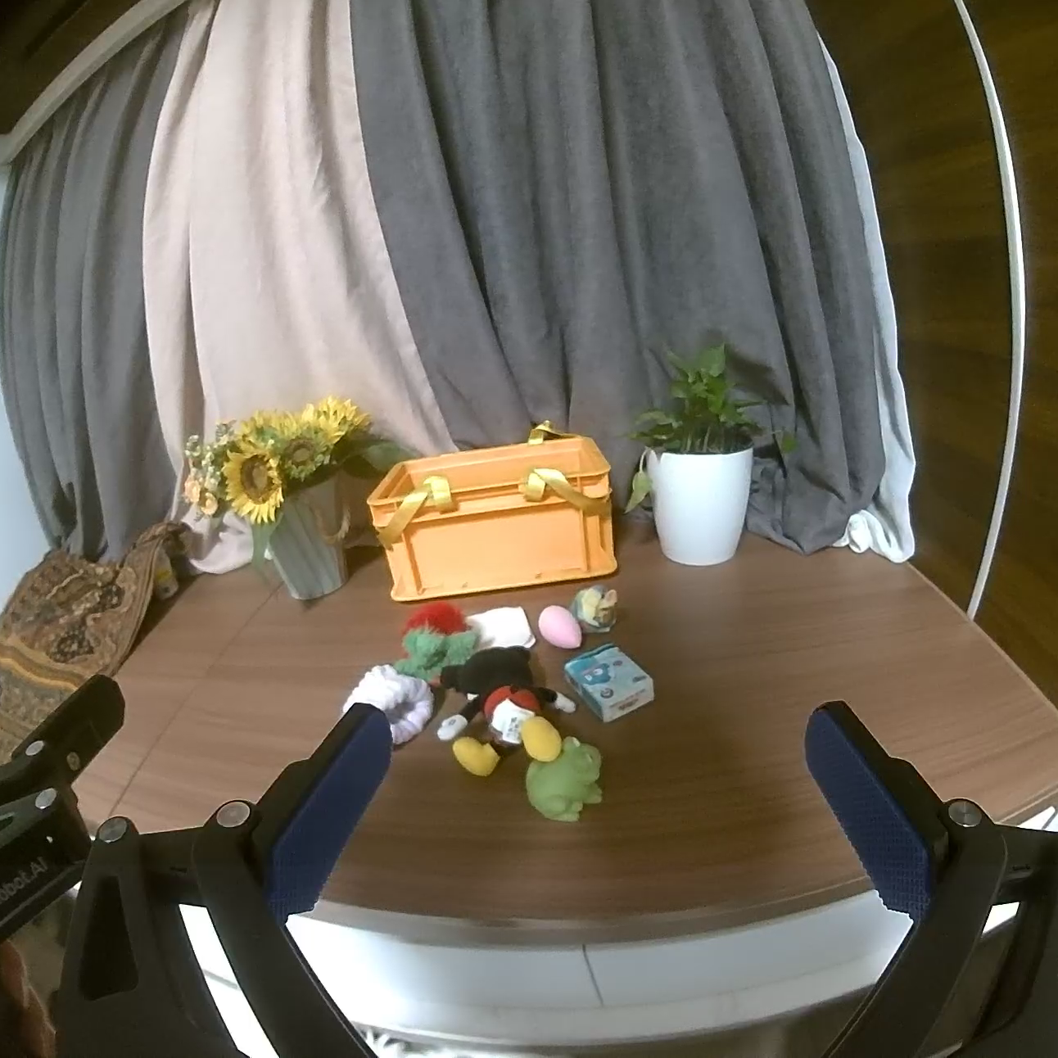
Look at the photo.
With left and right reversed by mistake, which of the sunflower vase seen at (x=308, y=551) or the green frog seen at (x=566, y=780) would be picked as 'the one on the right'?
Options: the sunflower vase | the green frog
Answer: the sunflower vase
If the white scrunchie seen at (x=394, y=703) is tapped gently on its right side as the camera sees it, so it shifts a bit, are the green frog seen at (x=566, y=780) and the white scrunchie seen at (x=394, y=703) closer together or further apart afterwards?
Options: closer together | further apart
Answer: further apart
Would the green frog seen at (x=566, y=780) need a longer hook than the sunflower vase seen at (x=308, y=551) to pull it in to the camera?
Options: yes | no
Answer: no
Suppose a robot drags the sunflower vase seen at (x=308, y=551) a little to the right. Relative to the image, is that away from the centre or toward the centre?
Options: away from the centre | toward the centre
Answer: toward the centre
